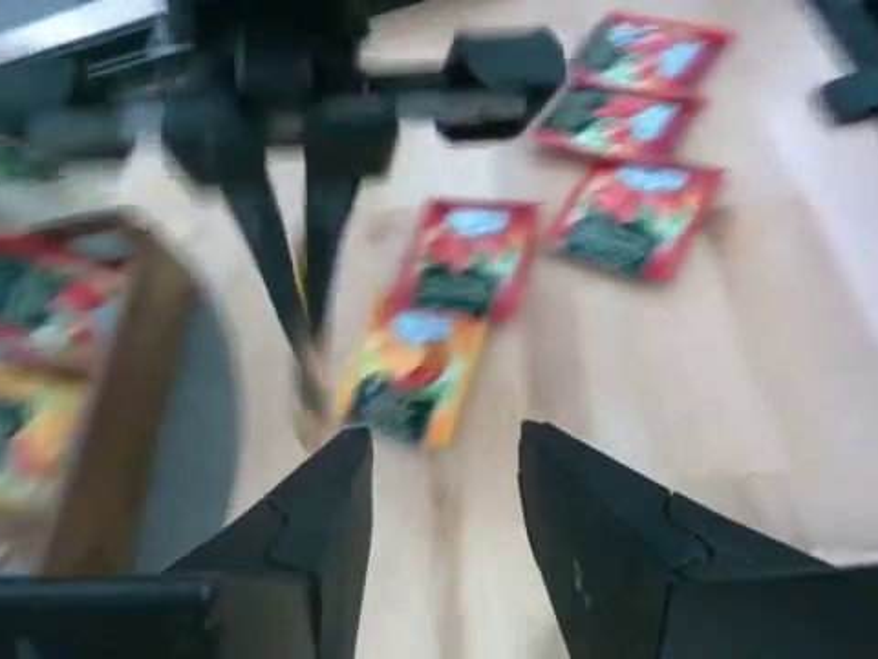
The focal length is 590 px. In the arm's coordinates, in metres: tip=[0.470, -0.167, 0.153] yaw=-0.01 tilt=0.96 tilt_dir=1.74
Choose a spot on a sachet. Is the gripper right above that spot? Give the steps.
Sachet: pixel (408, 374)
Spot straight below the gripper: (508, 594)
Gap right in the picture ~ -0.036 m
Gap up in the picture ~ 0.102 m
Picture right, in the arm's axes = (cos(yaw), sin(yaw)) = (cos(-0.01), sin(-0.01)) = (1.000, -0.010)
Picture up, in the arm's axes = (-sin(yaw), cos(yaw)) = (0.010, 1.000)
Move = gap right * picture right + gap up * picture up = -0.036 * (1.000, -0.010) + 0.102 * (0.010, 1.000) = (-0.035, 0.102) m
Goal = tip + move = (0.470, -0.167) + (-0.035, 0.102) = (0.435, -0.065) m
Length of the move = sqrt((-0.035)**2 + 0.102**2) = 0.108 m
Lined up (within 0.02 m)? 0.108 >= 0.02, so no
